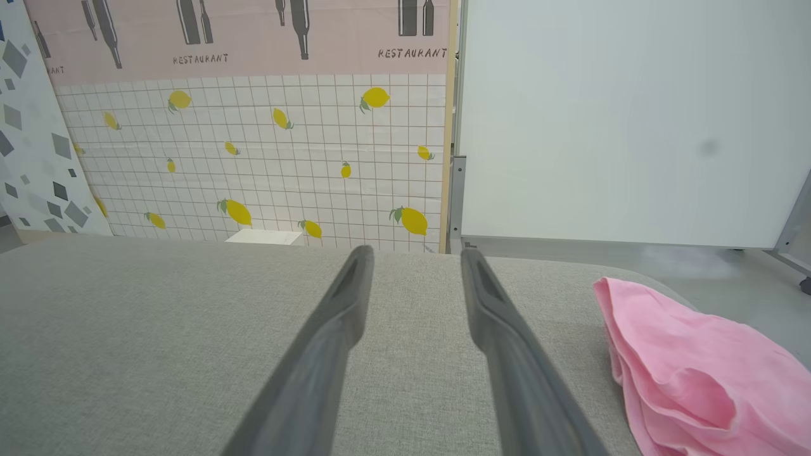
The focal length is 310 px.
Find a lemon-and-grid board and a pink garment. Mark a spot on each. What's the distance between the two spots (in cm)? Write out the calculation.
Lemon-and-grid board: at (218, 156), depth ≈ 96.3 cm
Pink garment: at (716, 387), depth ≈ 19.4 cm
Gap in the image plane ≈ 84.7 cm
Depth gap = 96.3 − 19.4 = 76.9 cm
Total distance = √(gap in the image plane² + depth gap²) = √(84.7² + 76.9²) = 114.4 cm
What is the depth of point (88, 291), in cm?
36.2
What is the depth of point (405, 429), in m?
0.22
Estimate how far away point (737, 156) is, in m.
0.87
